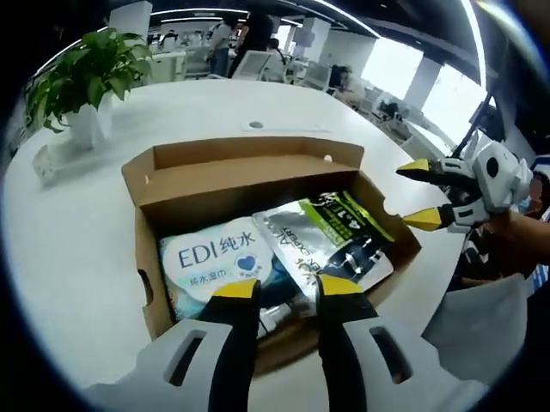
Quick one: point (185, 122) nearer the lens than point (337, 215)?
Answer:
No.
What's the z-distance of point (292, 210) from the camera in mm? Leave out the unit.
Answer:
206
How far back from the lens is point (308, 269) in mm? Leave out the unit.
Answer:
155
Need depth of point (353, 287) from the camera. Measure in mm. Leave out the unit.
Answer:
88
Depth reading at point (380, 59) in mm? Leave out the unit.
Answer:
3389
